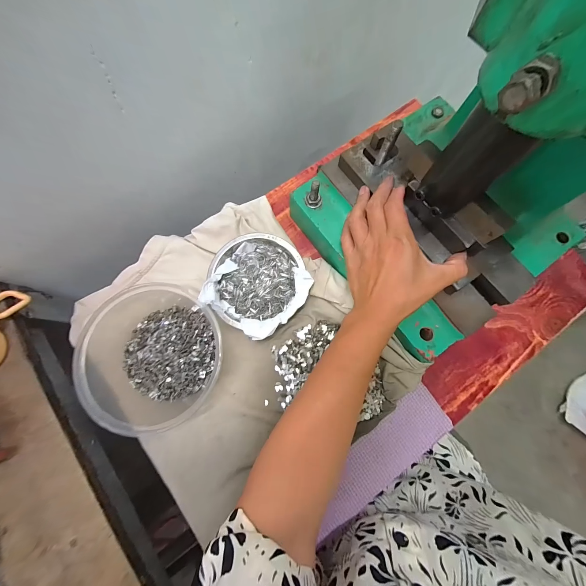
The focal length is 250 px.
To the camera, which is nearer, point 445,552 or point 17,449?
point 445,552

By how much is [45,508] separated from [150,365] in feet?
0.526

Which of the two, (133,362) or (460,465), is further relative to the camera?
(460,465)

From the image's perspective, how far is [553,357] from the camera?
3.479 feet

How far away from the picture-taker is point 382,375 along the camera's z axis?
1.004 feet

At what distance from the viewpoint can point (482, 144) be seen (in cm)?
19.0

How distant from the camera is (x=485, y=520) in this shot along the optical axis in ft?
0.862

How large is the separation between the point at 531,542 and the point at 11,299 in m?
0.599

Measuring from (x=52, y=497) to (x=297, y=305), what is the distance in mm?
313

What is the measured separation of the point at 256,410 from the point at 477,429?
1172 millimetres

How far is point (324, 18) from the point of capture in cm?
33.2

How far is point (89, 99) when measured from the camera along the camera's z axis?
0.332 m

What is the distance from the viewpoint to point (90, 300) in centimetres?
32.2

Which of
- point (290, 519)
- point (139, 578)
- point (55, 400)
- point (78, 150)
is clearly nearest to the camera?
point (290, 519)

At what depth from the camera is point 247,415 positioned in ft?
0.950

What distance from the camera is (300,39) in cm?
34.3

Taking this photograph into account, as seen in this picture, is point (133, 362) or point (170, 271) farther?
point (170, 271)

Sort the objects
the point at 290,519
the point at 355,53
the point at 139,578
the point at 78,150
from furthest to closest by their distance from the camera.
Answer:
the point at 355,53 → the point at 78,150 → the point at 139,578 → the point at 290,519

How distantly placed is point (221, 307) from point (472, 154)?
28.2 centimetres

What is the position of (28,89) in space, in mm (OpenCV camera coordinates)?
(-274, -211, 260)

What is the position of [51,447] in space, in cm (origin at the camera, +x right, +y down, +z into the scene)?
(-25.0, 16.0, 26.0)

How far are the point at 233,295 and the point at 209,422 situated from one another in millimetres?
155

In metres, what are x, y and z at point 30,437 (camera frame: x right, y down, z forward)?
(-0.277, 0.153, 0.265)
